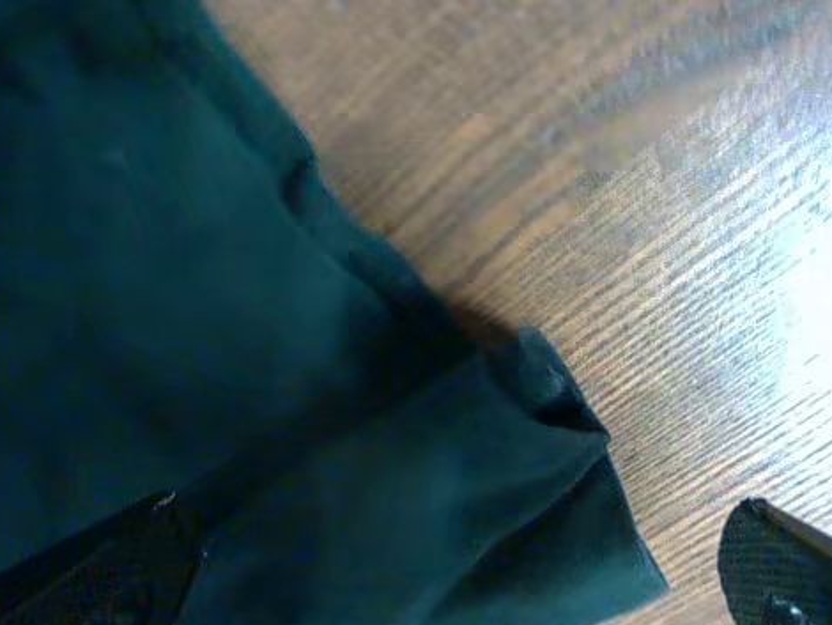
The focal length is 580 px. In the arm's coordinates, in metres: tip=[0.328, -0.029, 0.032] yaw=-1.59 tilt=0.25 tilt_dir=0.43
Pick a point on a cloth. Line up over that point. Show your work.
Cloth: at (156, 308)
Going straight down, the gripper lands at: (476, 432)
Error right in the picture ≈ -0.078 m
Error up in the picture ≈ 0.028 m
Picture right, in the arm's axes = (cos(yaw), sin(yaw)) = (cos(-1.59), sin(-1.59)) = (-0.019, -1.000)
Picture up, in the arm's axes = (-sin(yaw), cos(yaw)) = (1.000, -0.019)
Move = error right × picture right + error up × picture up = -0.078 × (-0.019, -1.000) + 0.028 × (1.000, -0.019) = (0.029, 0.077) m
Target = tip + move = (0.328, -0.029) + (0.029, 0.077) = (0.357, 0.048) m
Distance to move = √(0.029² + 0.077²) = 0.082 m
Lined up before the move (within 0.02 m)? 0.082 ≥ 0.02, so no
